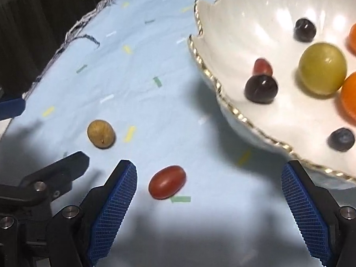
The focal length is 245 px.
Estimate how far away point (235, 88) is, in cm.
20.8
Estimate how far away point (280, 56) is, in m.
0.253
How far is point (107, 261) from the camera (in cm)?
12.4
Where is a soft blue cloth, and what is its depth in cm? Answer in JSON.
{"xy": [134, 69], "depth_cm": 24.6}
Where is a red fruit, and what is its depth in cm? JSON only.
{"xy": [166, 182], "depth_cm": 15.6}
